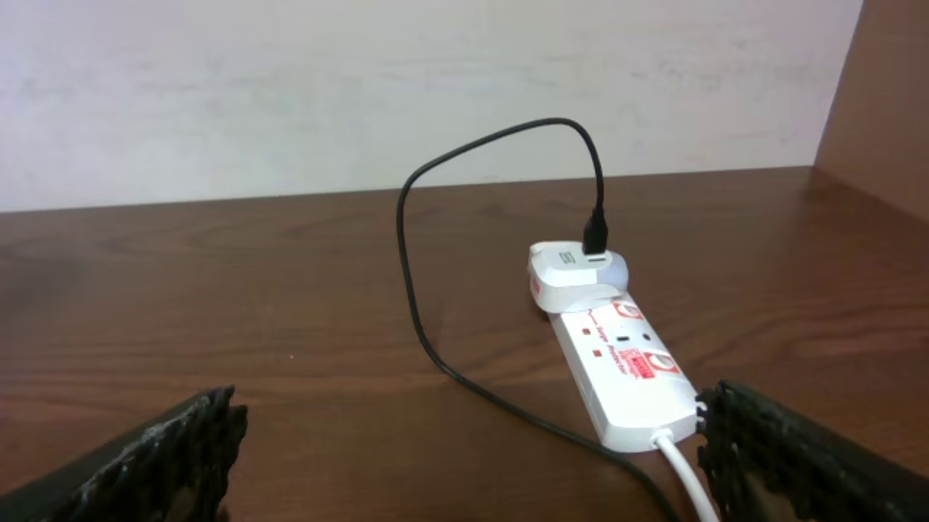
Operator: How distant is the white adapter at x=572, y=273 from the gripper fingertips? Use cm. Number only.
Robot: 26
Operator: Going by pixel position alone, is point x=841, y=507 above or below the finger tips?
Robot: below
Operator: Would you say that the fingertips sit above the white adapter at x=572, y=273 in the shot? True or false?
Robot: false
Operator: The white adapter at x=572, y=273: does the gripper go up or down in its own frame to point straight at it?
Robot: down
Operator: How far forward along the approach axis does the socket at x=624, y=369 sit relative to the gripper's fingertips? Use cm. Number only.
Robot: 17
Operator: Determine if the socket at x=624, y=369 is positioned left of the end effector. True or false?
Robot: false
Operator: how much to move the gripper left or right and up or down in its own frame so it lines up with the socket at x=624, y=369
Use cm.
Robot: right 10 / down 11
